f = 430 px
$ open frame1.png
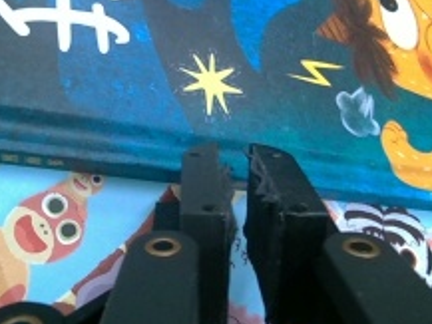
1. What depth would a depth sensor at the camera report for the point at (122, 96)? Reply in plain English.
The depth is 93 millimeters.
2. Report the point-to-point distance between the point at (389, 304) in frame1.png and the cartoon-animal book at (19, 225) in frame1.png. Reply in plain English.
roughly 75 millimeters
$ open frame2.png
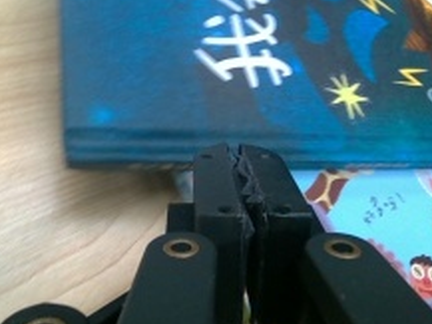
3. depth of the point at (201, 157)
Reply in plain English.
Estimated at 102 millimeters.
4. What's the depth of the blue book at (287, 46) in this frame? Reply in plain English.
Roughly 164 millimeters from the viewpoint.
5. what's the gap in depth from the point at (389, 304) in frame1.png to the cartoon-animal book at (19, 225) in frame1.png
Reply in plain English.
Roughly 33 millimeters farther from the camera.
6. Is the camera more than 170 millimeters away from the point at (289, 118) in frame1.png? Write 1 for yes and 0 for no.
0
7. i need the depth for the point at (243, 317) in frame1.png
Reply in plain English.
105 millimeters from the camera.
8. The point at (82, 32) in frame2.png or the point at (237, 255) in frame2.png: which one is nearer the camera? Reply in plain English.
the point at (237, 255) in frame2.png
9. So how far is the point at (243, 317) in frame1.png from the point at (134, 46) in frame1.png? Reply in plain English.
70 millimeters or so.
